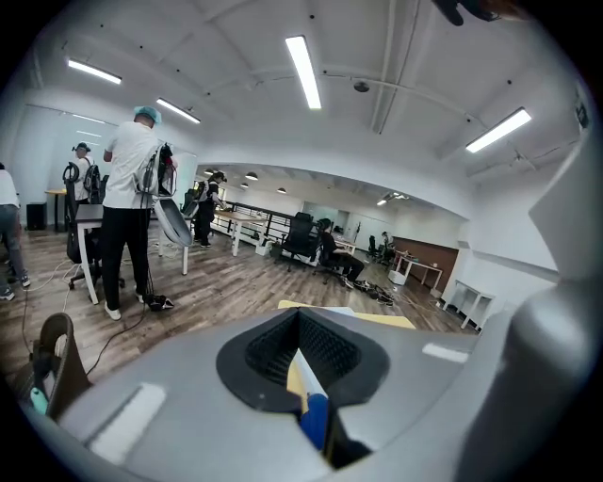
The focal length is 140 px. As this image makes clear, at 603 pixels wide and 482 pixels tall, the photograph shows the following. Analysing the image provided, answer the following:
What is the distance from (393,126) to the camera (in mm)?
2238

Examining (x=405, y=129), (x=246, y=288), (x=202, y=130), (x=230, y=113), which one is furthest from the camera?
(x=202, y=130)

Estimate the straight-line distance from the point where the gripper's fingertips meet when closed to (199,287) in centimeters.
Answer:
188.8

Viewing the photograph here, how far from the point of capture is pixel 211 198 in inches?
105.19

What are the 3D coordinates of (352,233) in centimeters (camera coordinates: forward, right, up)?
(519.8, 209.5, 16.5)

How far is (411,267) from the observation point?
488.0 centimetres

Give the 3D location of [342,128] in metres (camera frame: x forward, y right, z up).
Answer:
(2.717, 1.030, 2.535)

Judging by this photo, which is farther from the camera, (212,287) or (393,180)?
(393,180)

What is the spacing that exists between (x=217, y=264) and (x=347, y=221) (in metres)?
4.523

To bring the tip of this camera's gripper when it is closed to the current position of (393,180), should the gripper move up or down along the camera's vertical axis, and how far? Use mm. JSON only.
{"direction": "up", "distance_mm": 1315}

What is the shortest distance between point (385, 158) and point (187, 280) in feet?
13.745

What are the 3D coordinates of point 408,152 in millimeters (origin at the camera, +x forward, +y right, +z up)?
(2421, 2477, 1915)

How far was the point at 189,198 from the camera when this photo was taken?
154.02 inches

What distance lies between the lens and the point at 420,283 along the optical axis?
386.4cm

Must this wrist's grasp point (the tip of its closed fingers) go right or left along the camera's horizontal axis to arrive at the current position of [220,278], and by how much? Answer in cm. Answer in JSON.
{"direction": "left", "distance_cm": 108.7}

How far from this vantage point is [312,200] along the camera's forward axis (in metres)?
5.278

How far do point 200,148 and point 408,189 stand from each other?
625.2cm

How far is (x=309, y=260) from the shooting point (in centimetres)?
335.7

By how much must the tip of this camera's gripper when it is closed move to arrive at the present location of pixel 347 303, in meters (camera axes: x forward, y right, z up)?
(1.866, 0.740, -0.939)

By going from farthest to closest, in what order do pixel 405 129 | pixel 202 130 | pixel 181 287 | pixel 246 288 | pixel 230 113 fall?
pixel 202 130, pixel 230 113, pixel 405 129, pixel 246 288, pixel 181 287

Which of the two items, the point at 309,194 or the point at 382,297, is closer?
the point at 382,297

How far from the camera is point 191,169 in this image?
13.310 ft

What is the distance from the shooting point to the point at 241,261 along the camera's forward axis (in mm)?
2580

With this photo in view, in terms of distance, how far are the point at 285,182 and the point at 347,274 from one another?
13.708ft

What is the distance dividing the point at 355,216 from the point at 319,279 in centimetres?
338.1

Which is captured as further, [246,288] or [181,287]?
[246,288]

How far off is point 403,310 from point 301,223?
2635mm
